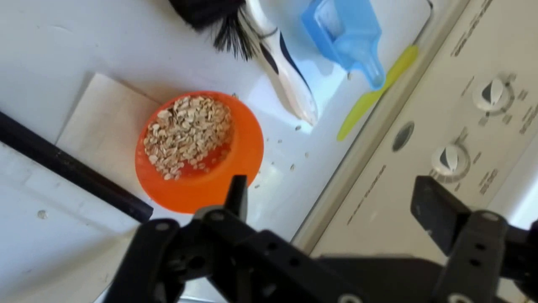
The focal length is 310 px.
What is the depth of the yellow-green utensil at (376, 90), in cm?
45.6
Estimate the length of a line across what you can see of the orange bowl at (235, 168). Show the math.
Real size ≈ 12.7 cm
Edge pixels: (143, 188), (252, 112)
Size in pixels = √((252 - 143)² + (188 - 112)²) = 133 px
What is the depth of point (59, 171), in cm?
28.3
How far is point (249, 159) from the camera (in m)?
0.34
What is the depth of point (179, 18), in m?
0.28
